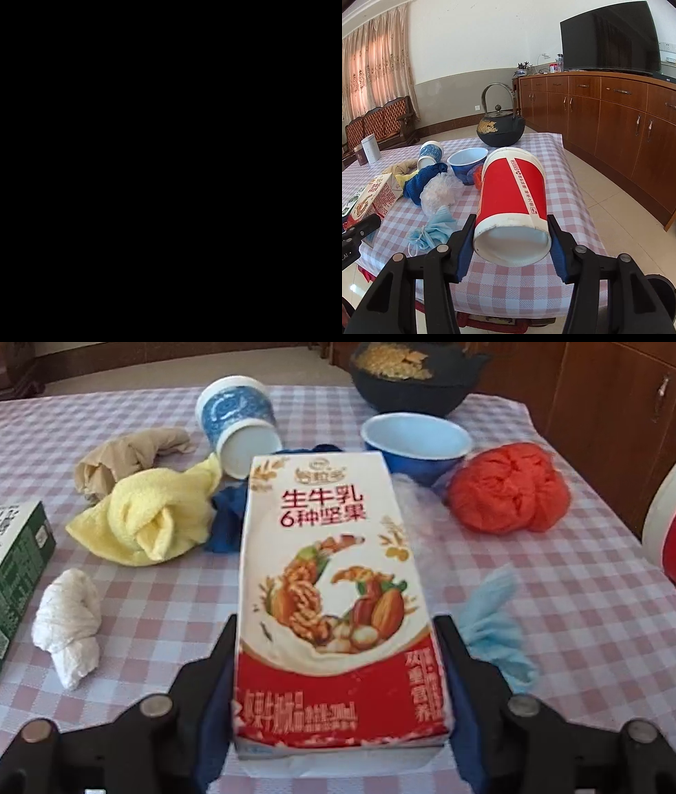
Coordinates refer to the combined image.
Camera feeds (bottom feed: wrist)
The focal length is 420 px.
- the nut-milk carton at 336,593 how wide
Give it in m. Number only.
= 0.05
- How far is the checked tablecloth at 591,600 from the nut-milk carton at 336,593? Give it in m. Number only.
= 0.21
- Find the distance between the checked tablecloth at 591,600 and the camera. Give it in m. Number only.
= 0.24
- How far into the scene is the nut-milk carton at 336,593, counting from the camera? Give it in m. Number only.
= 0.11
